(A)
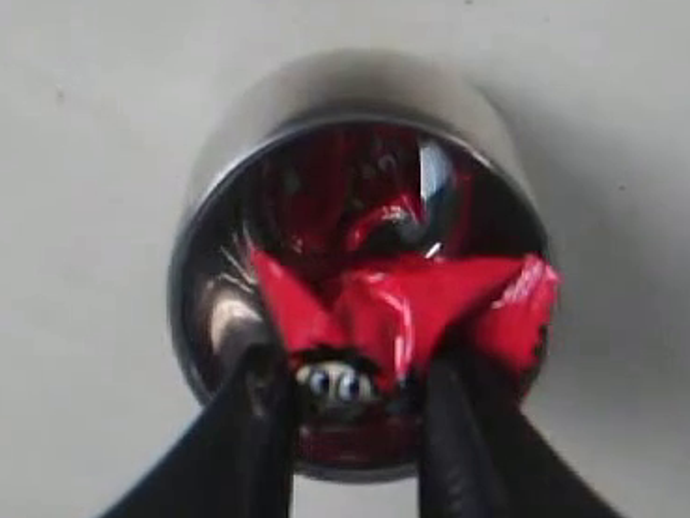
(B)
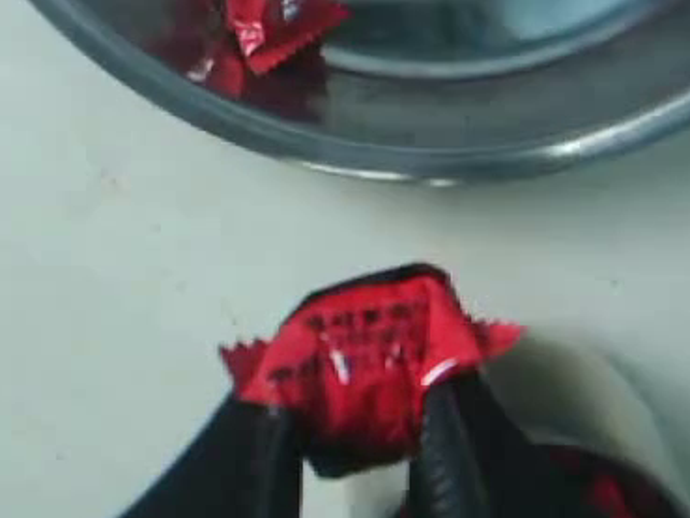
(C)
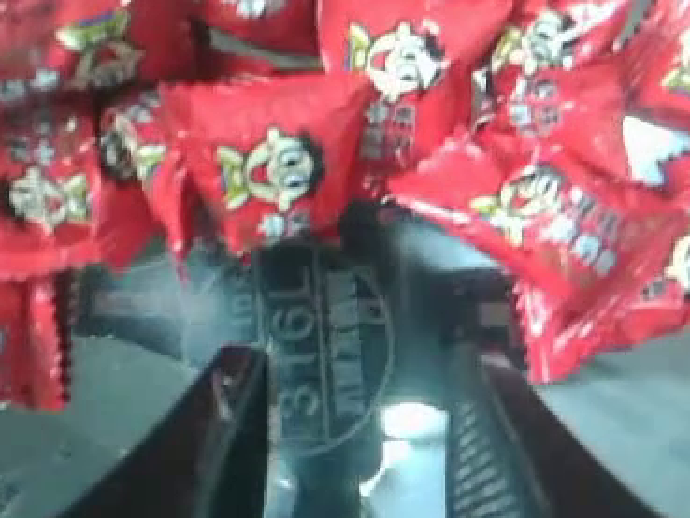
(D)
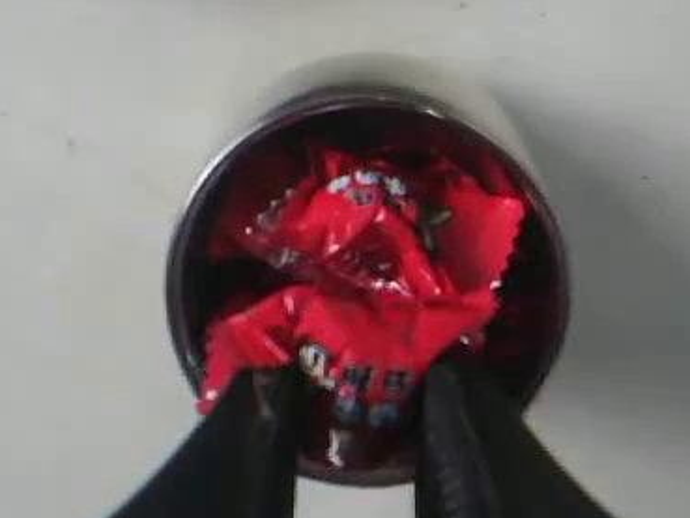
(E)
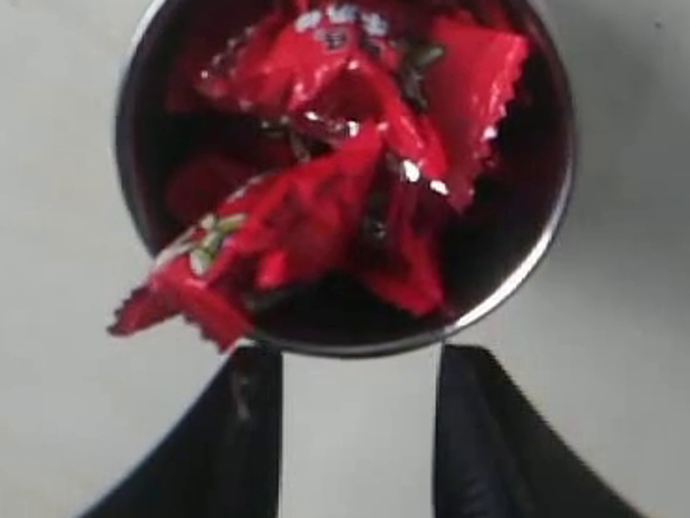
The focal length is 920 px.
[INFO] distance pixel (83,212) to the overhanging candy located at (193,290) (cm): 10
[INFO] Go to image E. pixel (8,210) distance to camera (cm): 21
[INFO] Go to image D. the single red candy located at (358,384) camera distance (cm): 11
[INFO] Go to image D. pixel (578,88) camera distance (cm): 21
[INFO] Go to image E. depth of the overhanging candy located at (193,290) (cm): 12
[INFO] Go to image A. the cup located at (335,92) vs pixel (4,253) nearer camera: cup located at (335,92)
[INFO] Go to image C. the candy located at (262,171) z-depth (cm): 14
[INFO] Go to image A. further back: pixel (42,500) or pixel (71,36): pixel (42,500)
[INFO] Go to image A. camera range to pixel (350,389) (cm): 11
